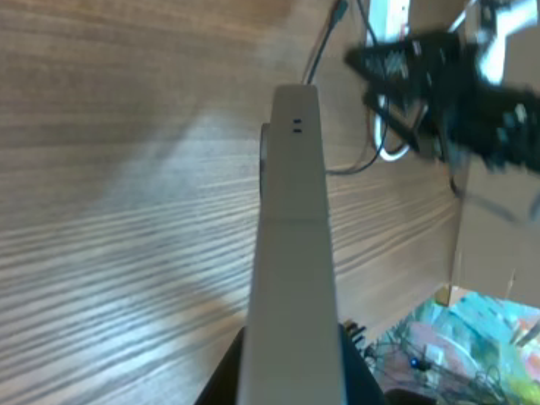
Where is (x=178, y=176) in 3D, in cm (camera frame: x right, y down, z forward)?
(-6.9, -2.0, 36.4)

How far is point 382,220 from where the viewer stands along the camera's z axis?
25.33 inches

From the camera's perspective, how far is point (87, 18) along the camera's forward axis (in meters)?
0.283

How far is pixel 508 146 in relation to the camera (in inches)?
12.91

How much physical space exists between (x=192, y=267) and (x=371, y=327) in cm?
39.3

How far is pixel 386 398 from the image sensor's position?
0.064 meters

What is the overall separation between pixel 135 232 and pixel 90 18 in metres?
0.145

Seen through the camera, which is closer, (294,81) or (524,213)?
(294,81)

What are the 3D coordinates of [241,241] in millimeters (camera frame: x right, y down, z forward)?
(-25, 35, 434)

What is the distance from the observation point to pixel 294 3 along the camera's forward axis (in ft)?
1.370

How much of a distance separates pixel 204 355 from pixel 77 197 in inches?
7.80

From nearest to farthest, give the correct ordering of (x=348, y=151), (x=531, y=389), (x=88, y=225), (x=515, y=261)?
(x=88, y=225) → (x=348, y=151) → (x=515, y=261) → (x=531, y=389)

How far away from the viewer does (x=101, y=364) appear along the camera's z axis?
34.9 cm

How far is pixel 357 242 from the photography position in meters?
0.605

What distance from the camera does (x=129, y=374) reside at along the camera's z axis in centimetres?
37.0

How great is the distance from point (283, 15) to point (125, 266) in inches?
9.76

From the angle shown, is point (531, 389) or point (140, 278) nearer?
point (140, 278)

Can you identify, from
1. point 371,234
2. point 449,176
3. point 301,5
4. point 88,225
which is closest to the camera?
point 88,225

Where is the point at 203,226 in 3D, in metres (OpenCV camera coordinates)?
(-0.054, 0.019, 0.394)

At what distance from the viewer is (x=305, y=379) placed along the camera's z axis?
66 millimetres

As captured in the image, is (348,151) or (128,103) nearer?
(128,103)

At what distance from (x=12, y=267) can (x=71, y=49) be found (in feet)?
0.435

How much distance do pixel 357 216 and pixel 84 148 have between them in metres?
0.369
